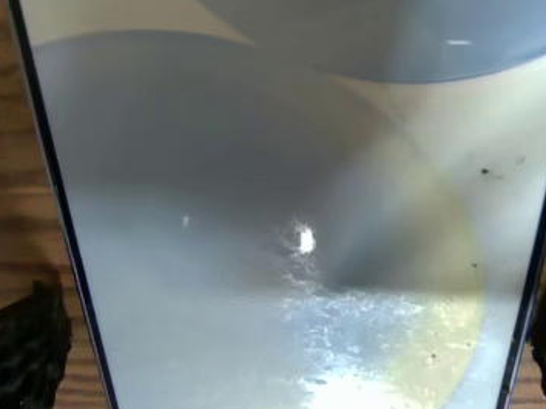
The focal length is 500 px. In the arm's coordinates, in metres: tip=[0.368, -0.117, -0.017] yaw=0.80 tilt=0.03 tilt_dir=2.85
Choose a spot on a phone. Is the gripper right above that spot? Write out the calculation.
Phone: at (306, 53)
Where the gripper would land: (300, 319)
Gap right in the image ≈ 0.001 m
Gap up in the image ≈ 0.054 m
Image right, in the arm's axes = (cos(yaw), sin(yaw)) = (cos(0.80), sin(0.80)) = (0.697, 0.717)
Image up, in the arm's axes = (-sin(yaw), cos(yaw)) = (-0.717, 0.697)
Move = gap right × image right + gap up × image up = 0.001 × (0.697, 0.717) + 0.054 × (-0.717, 0.697) = (-0.038, 0.038) m
New position = tip + move = (0.368, -0.117) + (-0.038, 0.038) = (0.330, -0.079) m
Distance to move = √((-0.038)² + 0.038²) = 0.054 m
Lined up (within 0.02 m)? 0.054 ≥ 0.02, so no
